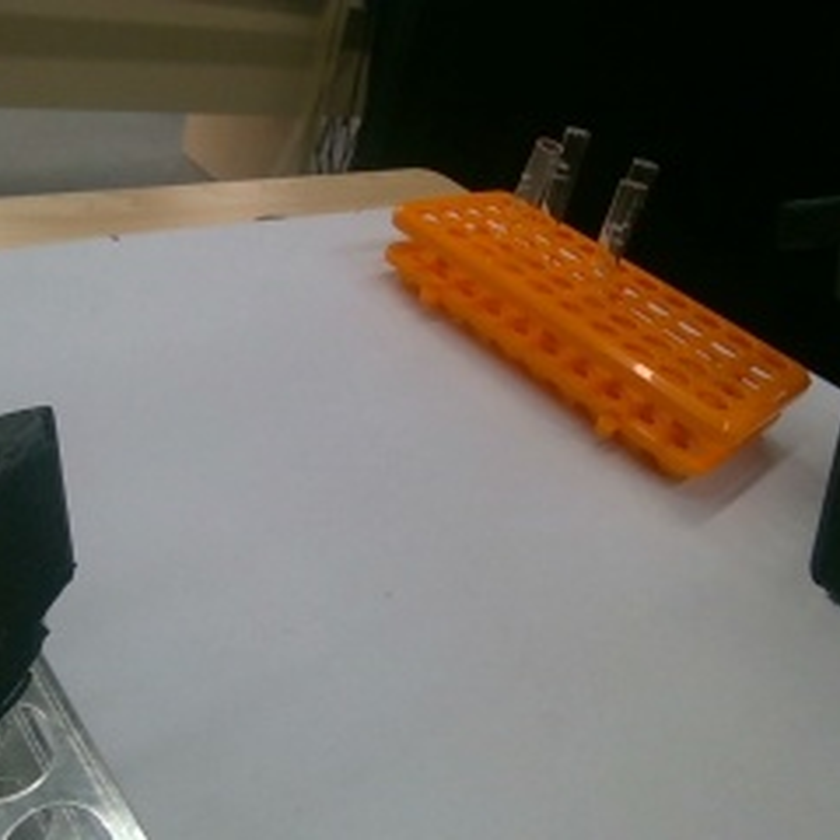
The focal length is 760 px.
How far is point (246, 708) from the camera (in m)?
0.239
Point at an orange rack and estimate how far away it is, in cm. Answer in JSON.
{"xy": [677, 383], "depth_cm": 38.8}
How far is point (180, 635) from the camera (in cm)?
25.4
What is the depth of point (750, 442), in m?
0.455
